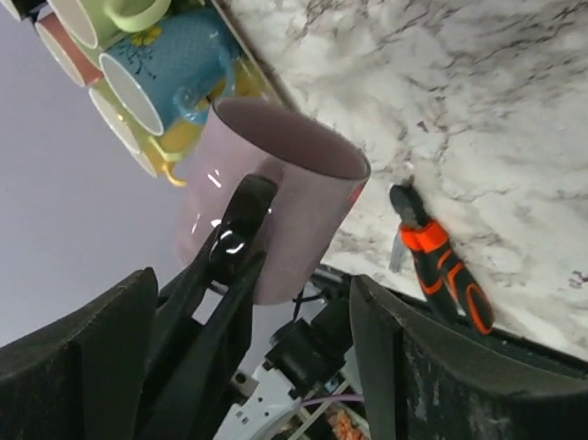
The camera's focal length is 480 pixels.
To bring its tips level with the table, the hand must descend 6.9 inches.
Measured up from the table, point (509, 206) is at 0.0 inches.
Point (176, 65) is 2.7 inches above the table.
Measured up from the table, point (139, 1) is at 2.3 inches.
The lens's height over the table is 7.9 inches.
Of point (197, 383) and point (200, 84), point (197, 383) is higher.
